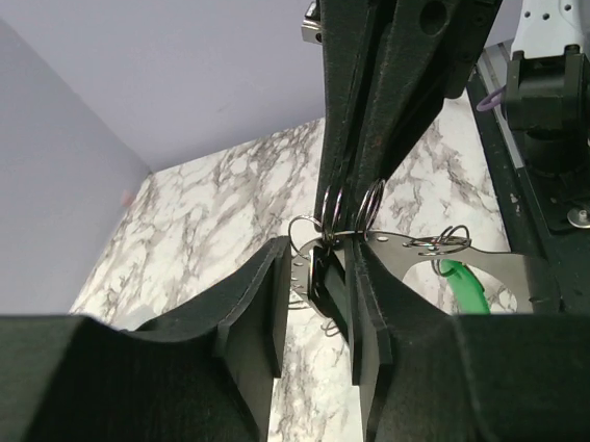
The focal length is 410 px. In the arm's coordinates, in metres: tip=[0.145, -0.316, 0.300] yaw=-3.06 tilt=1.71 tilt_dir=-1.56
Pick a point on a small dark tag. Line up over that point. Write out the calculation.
Small dark tag: pixel (328, 291)
Spot straight below the gripper: (320, 252)
Offset right in the picture ~ 0.001 m
Offset up in the picture ~ -0.014 m
Picture right, in the arm's axes = (cos(yaw), sin(yaw)) = (cos(-3.06), sin(-3.06)) = (-0.997, -0.082)
Picture up, in the arm's axes = (-sin(yaw), cos(yaw)) = (0.082, -0.997)
Move = offset right * picture right + offset up * picture up = 0.001 * (-0.997, -0.082) + (-0.014) * (0.082, -0.997) = (-0.002, 0.014) m
Goal = tip + move = (0.145, -0.316) + (-0.002, 0.014) = (0.143, -0.302) m
Distance to move = sqrt((-0.002)**2 + 0.014**2) = 0.014 m
Lined up to begin with (within 0.02 m)? 0.014 < 0.02, so yes
